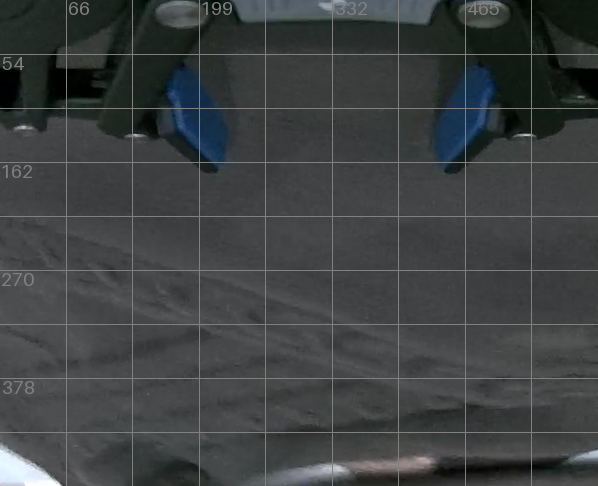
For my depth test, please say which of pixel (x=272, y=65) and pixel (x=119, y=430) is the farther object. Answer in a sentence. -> That's pixel (x=119, y=430).
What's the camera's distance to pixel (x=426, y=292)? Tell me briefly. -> Looks like 8.3 inches.
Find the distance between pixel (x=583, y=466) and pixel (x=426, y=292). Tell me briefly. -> About 7.0 inches apart.
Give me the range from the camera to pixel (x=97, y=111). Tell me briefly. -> Maybe 3.8 inches.
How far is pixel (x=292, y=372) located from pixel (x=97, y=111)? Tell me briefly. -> Straight line: 7.2 inches.
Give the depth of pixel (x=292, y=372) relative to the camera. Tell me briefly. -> Looks like 9.9 inches.
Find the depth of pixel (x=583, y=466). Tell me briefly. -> 10.3 inches from the camera.
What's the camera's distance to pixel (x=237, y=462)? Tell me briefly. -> Roughly 11.5 inches.
